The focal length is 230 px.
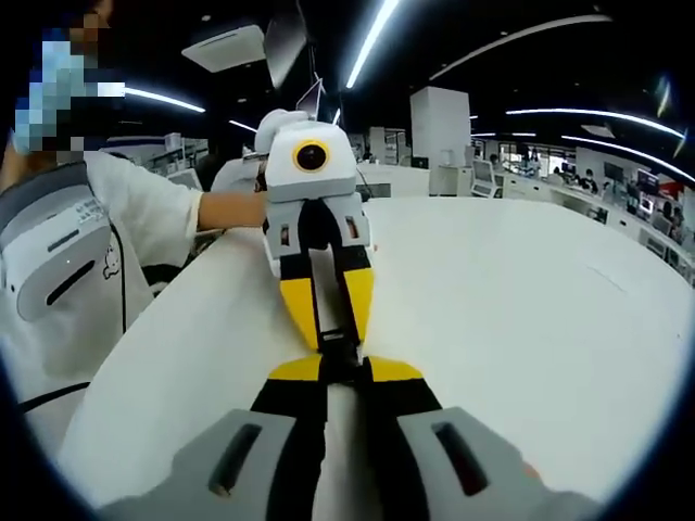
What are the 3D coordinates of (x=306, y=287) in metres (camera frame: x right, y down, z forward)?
(-0.028, 0.019, 0.155)

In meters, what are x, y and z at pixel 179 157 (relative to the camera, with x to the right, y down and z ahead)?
(-4.084, -2.481, 4.082)

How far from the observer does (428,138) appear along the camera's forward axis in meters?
4.33

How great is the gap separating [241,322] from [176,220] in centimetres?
26.2

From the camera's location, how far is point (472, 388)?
104 mm

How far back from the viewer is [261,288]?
0.23 meters

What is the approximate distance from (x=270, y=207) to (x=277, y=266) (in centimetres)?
6.8

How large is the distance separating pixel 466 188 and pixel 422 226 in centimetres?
376.0

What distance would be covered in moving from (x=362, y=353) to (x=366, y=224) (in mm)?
110

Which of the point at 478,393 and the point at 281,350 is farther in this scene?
the point at 281,350

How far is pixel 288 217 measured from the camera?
0.20m

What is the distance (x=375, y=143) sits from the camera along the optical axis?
518.3cm

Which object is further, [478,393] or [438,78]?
[438,78]

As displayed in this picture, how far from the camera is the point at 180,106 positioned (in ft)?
9.96

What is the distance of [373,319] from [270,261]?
92 mm

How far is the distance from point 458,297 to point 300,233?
0.500 feet

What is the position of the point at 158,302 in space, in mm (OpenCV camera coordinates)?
(-226, 51, 201)

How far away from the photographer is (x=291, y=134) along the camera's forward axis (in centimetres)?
17.2

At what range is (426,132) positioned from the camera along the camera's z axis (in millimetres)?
4360

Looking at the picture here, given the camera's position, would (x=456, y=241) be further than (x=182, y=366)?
Yes

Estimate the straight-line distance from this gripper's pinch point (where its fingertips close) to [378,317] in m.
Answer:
0.05

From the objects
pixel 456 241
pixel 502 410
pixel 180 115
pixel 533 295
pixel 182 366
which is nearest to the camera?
pixel 502 410

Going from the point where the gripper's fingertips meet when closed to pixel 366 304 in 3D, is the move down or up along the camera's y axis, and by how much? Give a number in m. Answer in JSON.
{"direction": "up", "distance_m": 0.025}

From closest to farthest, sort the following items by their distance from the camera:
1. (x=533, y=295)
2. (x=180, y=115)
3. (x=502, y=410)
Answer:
(x=502, y=410), (x=533, y=295), (x=180, y=115)

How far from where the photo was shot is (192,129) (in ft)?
13.41

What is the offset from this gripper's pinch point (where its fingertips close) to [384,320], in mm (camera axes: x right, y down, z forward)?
(18, -8, 43)

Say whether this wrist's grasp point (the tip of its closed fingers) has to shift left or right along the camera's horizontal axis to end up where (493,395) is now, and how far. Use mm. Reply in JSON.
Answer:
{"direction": "right", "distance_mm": 74}
